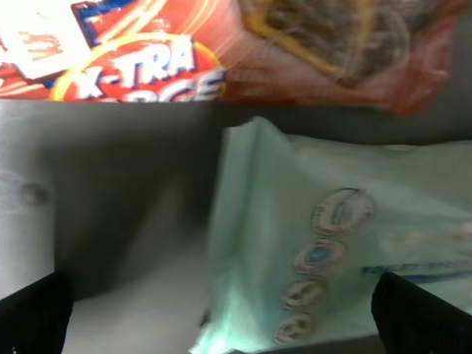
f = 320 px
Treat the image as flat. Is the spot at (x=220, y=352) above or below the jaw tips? In the image, the spot at (x=220, y=352) is below the jaw tips.
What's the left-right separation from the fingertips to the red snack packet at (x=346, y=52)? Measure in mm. The left/right displacement of the red snack packet at (x=346, y=52) relative to the tool tip is 27 mm to the right.
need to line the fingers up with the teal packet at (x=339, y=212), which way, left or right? To reach the teal packet at (x=339, y=212), the hand has to go right.
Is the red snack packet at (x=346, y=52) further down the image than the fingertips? No.
